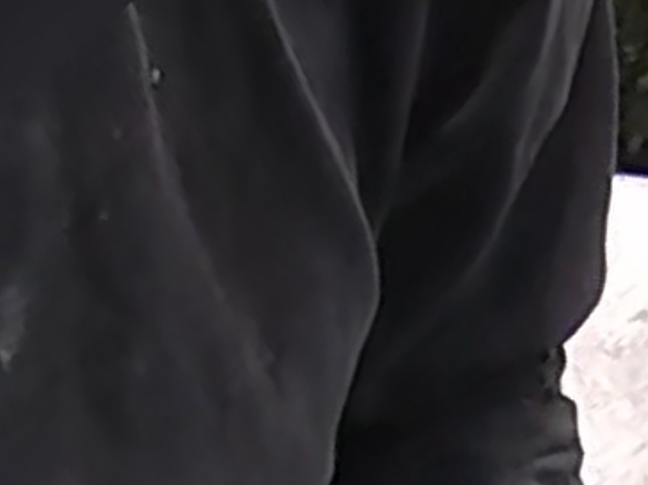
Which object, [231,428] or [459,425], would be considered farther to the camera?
[459,425]

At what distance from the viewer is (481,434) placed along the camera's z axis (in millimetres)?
393

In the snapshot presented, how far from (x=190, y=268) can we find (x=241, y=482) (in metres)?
0.05

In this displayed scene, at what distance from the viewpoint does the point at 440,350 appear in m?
0.40

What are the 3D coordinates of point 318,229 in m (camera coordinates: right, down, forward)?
(-0.001, -0.003, 0.269)

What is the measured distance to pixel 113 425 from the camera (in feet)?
0.77

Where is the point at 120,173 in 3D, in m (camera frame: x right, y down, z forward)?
(-0.033, -0.011, 0.224)

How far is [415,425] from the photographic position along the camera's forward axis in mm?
401

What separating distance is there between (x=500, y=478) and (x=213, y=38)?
0.657 feet

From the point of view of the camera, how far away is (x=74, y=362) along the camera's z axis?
22.4cm

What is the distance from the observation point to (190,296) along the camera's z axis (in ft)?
0.79

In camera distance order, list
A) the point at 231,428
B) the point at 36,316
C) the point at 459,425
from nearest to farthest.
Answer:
the point at 36,316 → the point at 231,428 → the point at 459,425

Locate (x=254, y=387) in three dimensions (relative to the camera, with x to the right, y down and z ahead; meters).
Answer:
(-0.014, 0.029, 0.261)

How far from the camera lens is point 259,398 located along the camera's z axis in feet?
0.86

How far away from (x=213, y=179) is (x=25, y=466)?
0.06 metres

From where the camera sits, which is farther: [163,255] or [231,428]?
[231,428]

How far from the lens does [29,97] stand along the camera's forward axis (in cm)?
20.7

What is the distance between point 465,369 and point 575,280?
0.04 m

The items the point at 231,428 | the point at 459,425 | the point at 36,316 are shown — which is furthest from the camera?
the point at 459,425

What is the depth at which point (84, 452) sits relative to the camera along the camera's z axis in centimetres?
22.9

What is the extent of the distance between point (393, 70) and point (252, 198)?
0.05 metres

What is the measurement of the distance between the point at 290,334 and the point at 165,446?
39mm
